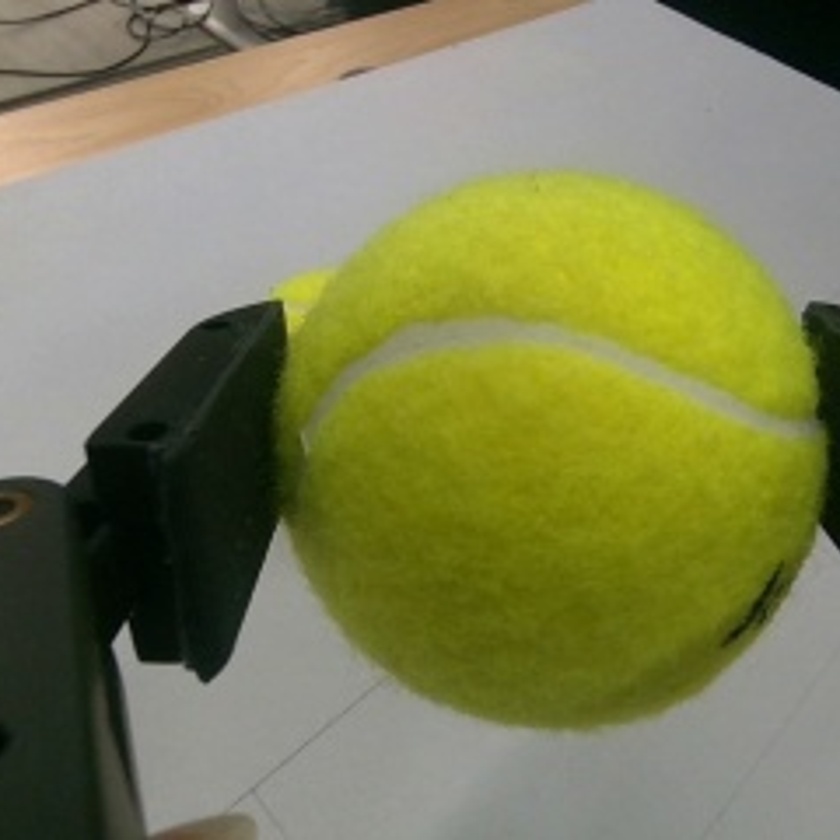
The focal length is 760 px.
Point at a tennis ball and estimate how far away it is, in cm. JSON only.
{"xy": [551, 435], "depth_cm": 7.8}
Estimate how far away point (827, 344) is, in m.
0.100
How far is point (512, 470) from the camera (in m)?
0.079
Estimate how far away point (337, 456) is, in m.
0.086
